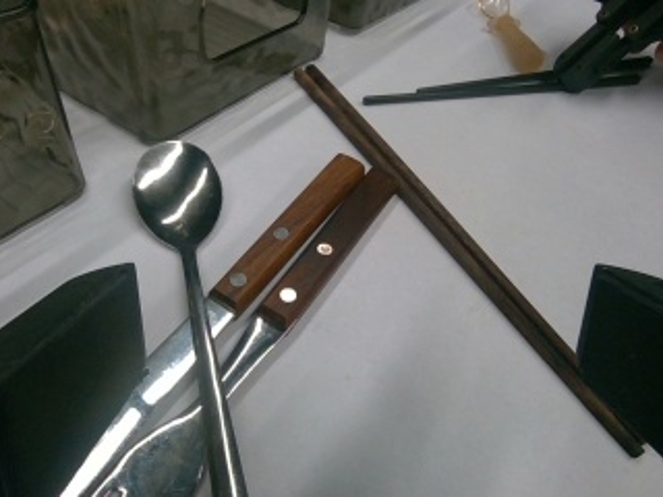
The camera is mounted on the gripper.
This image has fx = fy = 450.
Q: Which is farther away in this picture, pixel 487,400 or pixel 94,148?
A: pixel 94,148
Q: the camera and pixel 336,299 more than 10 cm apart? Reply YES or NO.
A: YES
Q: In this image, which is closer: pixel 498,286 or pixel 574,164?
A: pixel 498,286
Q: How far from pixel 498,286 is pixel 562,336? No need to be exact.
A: about 3 cm
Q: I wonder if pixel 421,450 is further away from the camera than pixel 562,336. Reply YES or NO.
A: NO
